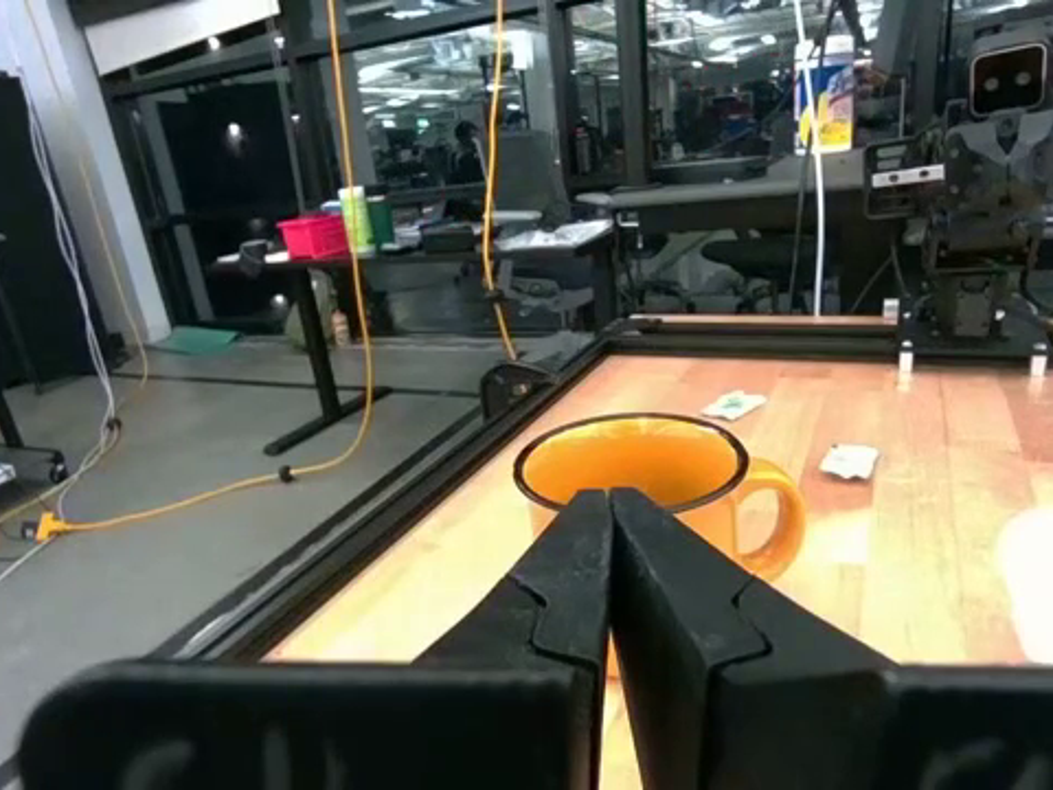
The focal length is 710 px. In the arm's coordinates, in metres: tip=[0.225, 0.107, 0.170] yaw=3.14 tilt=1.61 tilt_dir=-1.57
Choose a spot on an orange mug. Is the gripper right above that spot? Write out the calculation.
Orange mug: pixel (672, 457)
Spot straight below the gripper: below the image
Gap right in the image ≈ 0.053 m
Gap up in the image ≈ 0.260 m
Image right, in the arm's axes = (cos(yaw), sin(yaw)) = (cos(3.14), sin(3.14)) = (-1.000, 0.002)
Image up, in the arm's axes = (-sin(yaw), cos(yaw)) = (-0.002, -1.000)
Move = gap right · image right + gap up · image up = 0.053 · (-1.000, 0.002) + 0.260 · (-0.002, -1.000) = (-0.054, -0.260) m
Goal = tip + move = (0.225, 0.107) + (-0.054, -0.260) = (0.171, -0.153) m
Distance to move = √((-0.054)² + (-0.260)²) = 0.266 m
Lined up (within 0.02 m)? 0.266 ≥ 0.02, so no
